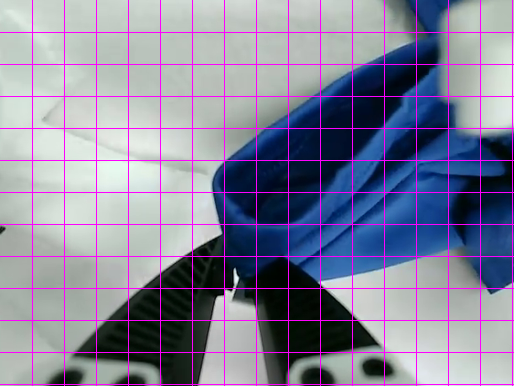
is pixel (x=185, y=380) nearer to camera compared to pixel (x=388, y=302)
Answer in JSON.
{"estimate": true}
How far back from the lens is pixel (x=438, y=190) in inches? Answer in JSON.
{"estimate_in": 8.1}
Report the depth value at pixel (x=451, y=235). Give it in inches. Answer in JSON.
{"estimate_in": 8.2}
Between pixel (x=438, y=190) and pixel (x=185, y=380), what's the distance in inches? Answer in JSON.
{"estimate_in": 6.8}
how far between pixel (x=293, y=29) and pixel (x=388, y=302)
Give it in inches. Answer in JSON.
{"estimate_in": 6.7}
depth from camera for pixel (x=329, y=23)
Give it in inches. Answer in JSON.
{"estimate_in": 7.6}
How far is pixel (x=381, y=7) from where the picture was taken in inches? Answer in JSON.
{"estimate_in": 7.5}
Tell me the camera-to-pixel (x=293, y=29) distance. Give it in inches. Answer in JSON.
{"estimate_in": 7.6}
